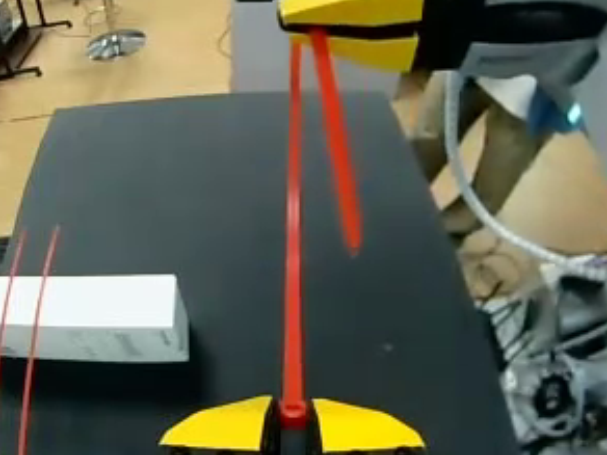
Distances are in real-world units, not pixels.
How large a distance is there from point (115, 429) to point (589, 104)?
537 millimetres

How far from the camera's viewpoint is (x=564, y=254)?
1680 mm

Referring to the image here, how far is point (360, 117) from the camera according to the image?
826 millimetres

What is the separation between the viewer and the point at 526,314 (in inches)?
47.59

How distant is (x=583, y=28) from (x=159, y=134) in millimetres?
727

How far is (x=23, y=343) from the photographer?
1.442 ft

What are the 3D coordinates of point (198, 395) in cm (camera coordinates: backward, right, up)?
(-48.9, -12.4, -20.2)

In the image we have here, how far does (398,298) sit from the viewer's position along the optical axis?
23.41 inches

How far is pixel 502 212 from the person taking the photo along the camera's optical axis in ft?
5.86

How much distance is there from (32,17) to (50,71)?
97.1 cm

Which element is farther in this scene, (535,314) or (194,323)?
(535,314)

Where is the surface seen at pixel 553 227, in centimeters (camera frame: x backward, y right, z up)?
(-176.6, 113.2, -0.8)

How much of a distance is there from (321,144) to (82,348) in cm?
51.4

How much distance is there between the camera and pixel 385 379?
0.52 metres

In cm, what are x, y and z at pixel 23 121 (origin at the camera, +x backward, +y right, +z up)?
(-188.9, -143.7, 53.4)

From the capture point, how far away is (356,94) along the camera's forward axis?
34.24 inches

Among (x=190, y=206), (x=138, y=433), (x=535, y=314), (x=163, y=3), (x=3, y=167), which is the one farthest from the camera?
(x=163, y=3)

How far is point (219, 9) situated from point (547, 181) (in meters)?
2.34

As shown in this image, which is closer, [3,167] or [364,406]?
[364,406]

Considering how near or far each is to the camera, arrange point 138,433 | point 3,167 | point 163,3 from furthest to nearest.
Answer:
point 163,3, point 3,167, point 138,433

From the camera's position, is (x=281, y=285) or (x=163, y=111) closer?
(x=281, y=285)

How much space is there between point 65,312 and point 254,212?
32.6 cm

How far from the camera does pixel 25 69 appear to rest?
6.817 feet
